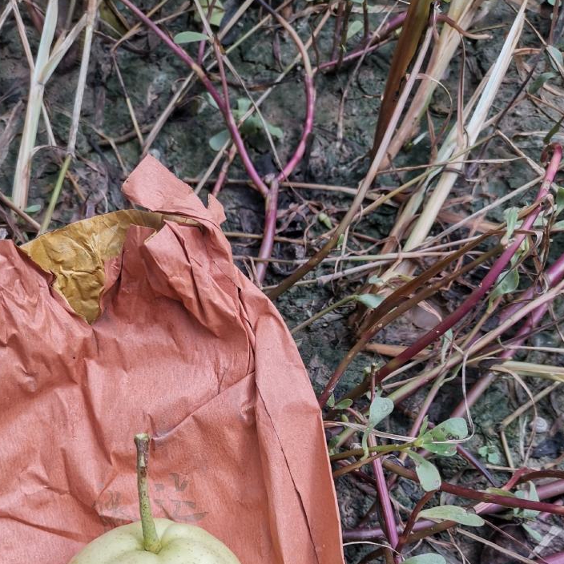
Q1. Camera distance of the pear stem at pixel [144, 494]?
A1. 28.7 centimetres

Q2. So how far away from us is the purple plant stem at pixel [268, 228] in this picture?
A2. 37.8 centimetres

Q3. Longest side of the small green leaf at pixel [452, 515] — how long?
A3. 2.3 centimetres

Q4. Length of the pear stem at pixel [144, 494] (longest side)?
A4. 4.0 centimetres

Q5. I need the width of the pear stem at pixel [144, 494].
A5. 0.3 centimetres

